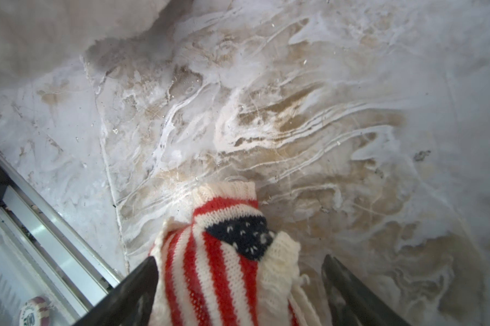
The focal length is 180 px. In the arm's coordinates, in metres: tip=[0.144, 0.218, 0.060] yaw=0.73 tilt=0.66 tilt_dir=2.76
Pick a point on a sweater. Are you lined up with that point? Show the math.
Sweater: at (209, 268)
Going straight down, the gripper lands at: (238, 265)
Error right in the picture ≈ -0.015 m
Error up in the picture ≈ -0.002 m
Picture right, in the arm's axes = (cos(yaw), sin(yaw)) = (cos(0.73), sin(0.73)) = (0.745, 0.667)
Picture up, in the arm's axes = (-sin(yaw), cos(yaw)) = (-0.667, 0.745)
Move = error right × picture right + error up × picture up = -0.015 × (0.745, 0.667) + (-0.002) × (-0.667, 0.745) = (-0.010, -0.011) m
Goal = tip + move = (0.144, 0.218) + (-0.010, -0.011) = (0.134, 0.207) m
Length of the move = √((-0.010)² + (-0.011)²) = 0.015 m
Lined up (within 0.02 m)? 0.015 < 0.02, so yes
